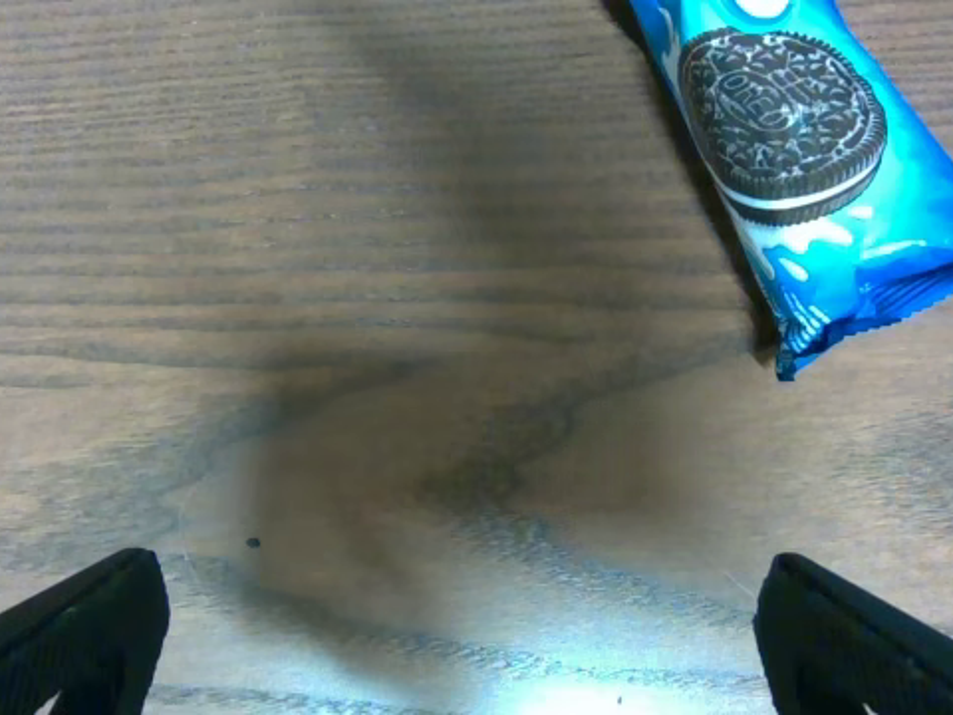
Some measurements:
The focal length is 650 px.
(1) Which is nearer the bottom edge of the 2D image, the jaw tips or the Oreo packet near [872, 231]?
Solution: the jaw tips
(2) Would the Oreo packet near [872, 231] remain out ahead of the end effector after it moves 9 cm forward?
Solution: no
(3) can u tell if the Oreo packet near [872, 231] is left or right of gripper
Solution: right
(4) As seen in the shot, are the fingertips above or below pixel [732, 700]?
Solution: above
